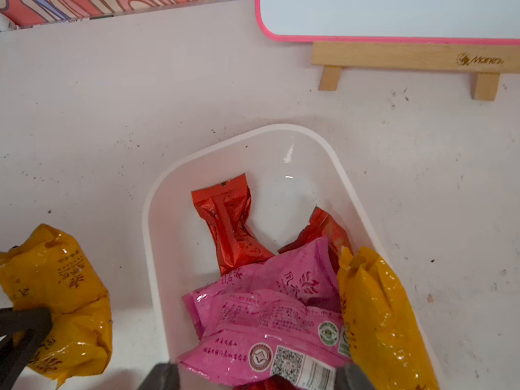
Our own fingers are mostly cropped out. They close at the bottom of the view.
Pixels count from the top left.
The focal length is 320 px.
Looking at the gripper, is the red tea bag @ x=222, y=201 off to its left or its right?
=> Left.
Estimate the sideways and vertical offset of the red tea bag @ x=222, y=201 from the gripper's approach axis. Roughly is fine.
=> 4 cm left; 4 cm down.
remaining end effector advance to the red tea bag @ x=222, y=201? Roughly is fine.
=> About 19 cm.
